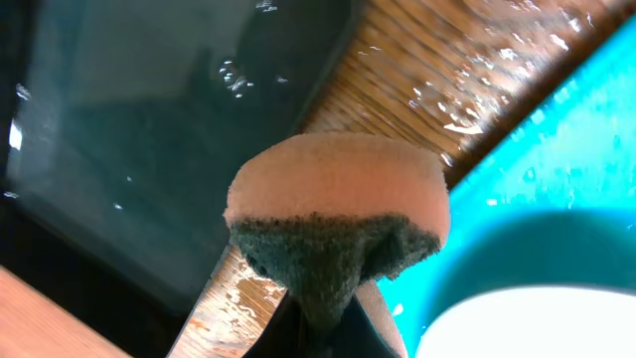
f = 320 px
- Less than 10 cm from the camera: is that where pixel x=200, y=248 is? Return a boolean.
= false
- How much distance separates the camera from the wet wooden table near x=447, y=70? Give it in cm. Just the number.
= 15.5
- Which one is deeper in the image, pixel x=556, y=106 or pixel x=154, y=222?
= pixel x=154, y=222
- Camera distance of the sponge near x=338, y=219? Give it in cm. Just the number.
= 6.4
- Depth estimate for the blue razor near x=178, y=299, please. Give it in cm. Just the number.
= not in this picture
